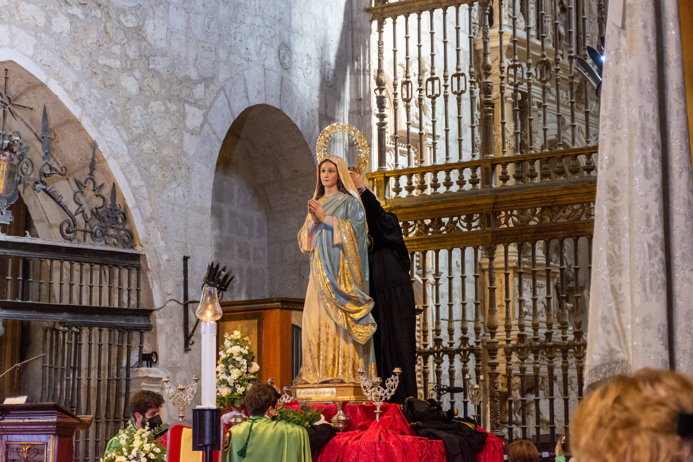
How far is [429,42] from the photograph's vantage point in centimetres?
1191

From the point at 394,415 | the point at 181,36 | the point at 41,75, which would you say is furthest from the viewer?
the point at 181,36

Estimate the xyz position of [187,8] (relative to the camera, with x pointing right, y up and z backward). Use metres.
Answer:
(-1.53, 2.15, -8.67)

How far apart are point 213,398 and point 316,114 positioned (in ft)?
25.6

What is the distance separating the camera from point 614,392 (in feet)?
4.46

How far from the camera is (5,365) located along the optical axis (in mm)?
8195

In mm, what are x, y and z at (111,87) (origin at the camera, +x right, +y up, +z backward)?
(-2063, 1261, -7902)

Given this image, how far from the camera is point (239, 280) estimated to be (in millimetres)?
10336

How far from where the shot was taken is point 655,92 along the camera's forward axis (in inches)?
90.3

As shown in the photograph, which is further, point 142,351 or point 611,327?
point 142,351

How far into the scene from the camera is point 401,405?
21.0 ft

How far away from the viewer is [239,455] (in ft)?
15.7

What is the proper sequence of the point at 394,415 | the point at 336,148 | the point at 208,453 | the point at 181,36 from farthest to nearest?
1. the point at 336,148
2. the point at 181,36
3. the point at 394,415
4. the point at 208,453

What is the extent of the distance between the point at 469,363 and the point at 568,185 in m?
3.99

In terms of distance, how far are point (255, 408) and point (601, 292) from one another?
297 cm

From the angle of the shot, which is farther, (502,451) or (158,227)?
(158,227)

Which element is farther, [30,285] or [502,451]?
[30,285]

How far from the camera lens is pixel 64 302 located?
8469 mm

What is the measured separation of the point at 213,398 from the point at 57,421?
8.34ft

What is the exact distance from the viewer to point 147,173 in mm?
8148

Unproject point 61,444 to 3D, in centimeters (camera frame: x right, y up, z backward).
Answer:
(-160, -120, -505)

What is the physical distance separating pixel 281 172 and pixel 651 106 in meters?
8.47

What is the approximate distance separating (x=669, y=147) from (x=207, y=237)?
6.83 metres
